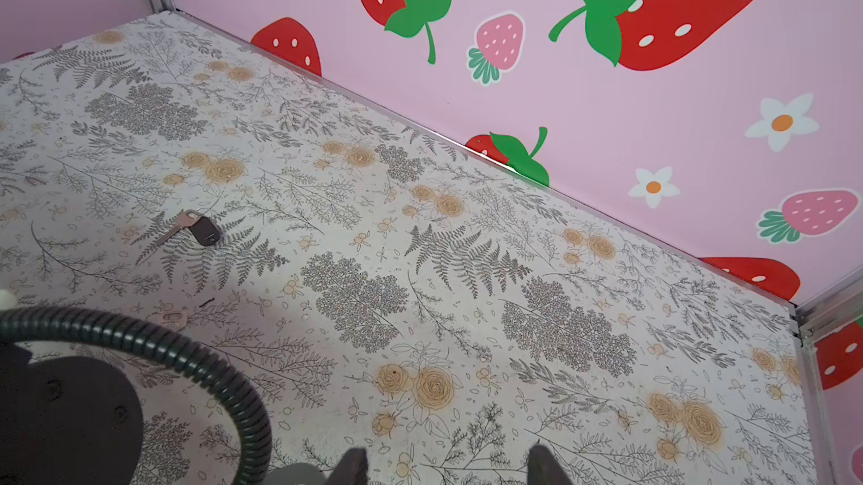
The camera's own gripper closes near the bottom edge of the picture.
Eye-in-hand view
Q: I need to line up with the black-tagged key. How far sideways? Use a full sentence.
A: The side-to-side move that centers the gripper on the black-tagged key is 25.9 centimetres to the left.
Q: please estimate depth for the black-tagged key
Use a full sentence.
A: As far as I can tell, the black-tagged key is 41.6 centimetres from the camera.
